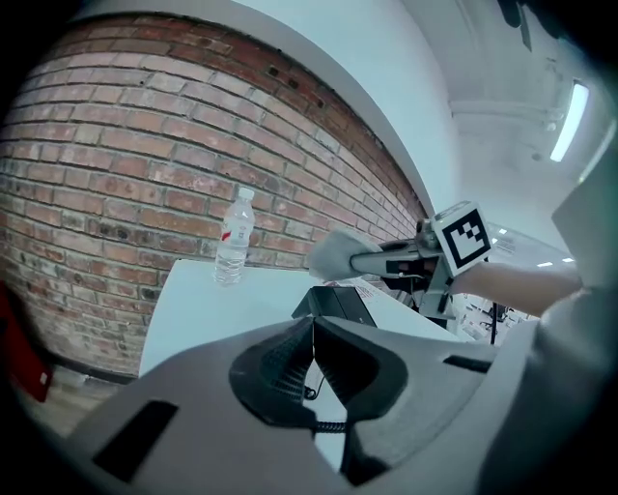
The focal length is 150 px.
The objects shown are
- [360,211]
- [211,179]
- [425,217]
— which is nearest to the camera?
[211,179]

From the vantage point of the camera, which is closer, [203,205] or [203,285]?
[203,285]

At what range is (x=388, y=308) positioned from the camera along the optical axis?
48.8cm

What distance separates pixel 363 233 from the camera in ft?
2.502

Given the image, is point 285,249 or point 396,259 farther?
point 285,249

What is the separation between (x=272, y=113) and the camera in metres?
0.343

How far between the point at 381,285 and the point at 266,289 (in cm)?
108.8

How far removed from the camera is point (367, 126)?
1.784 ft

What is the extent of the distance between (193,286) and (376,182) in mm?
856

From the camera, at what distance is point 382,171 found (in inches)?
27.61

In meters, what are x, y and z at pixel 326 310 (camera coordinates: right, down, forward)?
(0.027, 0.105, 0.226)

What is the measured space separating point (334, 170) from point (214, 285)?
1.829 ft

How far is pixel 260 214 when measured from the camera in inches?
17.09

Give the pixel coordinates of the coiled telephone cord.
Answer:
[326, 425]

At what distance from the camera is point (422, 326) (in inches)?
16.25

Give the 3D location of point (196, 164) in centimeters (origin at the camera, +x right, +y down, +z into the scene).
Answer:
(-29.4, -21.2, 29.1)

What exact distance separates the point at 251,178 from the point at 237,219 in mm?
178

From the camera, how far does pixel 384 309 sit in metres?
0.471
